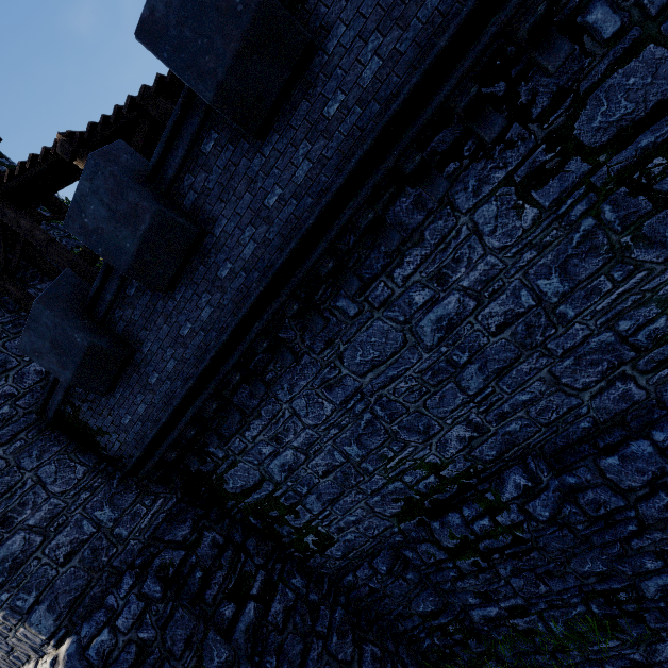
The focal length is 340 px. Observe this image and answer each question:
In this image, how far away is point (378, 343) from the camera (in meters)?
6.44

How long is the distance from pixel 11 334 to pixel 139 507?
570 cm

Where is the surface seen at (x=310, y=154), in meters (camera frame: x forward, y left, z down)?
(4.90, 0.35, -2.58)

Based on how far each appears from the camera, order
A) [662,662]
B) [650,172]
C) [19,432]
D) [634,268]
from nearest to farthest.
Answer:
[650,172]
[634,268]
[662,662]
[19,432]

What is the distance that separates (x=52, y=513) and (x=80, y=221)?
6159 mm

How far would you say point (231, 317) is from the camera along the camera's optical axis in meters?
6.17

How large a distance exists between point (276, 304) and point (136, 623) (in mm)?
6421

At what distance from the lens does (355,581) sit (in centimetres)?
905

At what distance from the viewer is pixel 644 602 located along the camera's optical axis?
6515 mm

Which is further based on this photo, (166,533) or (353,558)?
(353,558)

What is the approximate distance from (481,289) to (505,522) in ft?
15.8

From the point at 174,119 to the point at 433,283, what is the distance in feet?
15.6

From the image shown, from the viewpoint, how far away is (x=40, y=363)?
263 inches

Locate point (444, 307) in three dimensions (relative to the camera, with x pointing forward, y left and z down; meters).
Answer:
(5.97, -1.93, -0.46)

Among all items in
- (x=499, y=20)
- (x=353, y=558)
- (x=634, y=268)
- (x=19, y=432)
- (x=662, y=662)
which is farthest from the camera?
(x=353, y=558)

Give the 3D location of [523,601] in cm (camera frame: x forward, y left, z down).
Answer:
(748, -415, 584)

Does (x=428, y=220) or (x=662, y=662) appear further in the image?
(x=662, y=662)

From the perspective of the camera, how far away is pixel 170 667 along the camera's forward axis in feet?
19.8

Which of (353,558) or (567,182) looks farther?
(353,558)

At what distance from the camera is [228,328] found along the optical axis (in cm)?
623

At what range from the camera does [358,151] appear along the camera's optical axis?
4.74m

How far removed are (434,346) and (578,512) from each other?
4.07 meters

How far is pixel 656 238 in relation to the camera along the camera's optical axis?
5.05 meters
